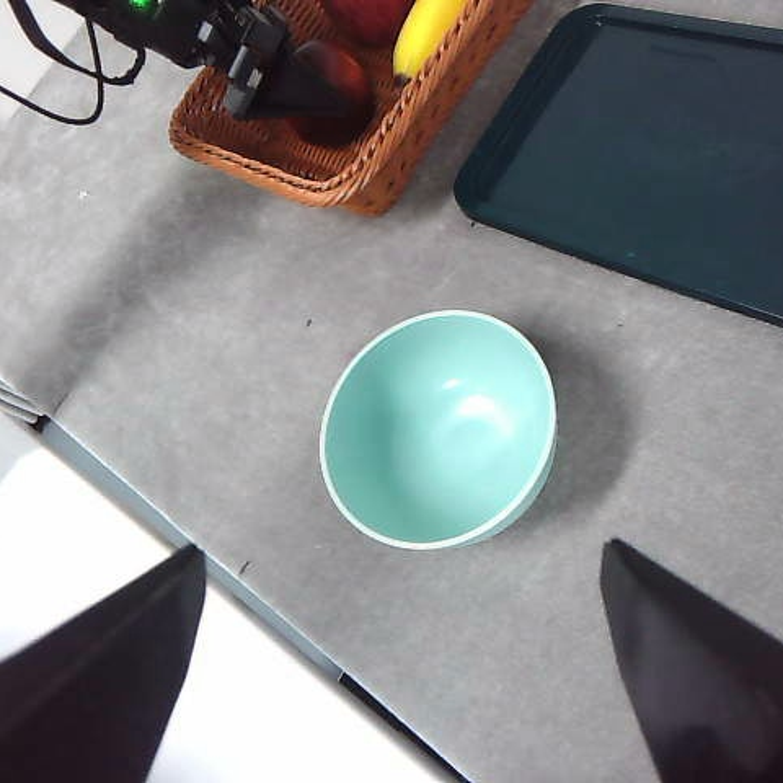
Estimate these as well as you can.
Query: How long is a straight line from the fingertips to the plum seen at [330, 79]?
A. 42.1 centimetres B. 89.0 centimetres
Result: A
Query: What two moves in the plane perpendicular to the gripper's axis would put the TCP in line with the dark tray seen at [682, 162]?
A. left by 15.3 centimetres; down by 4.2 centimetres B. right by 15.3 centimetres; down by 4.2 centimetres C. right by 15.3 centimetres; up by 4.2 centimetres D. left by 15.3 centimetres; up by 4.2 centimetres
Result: C
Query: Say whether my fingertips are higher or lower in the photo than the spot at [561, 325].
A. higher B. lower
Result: B
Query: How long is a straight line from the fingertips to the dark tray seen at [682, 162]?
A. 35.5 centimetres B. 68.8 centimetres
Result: A
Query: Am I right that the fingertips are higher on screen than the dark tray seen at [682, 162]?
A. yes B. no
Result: B
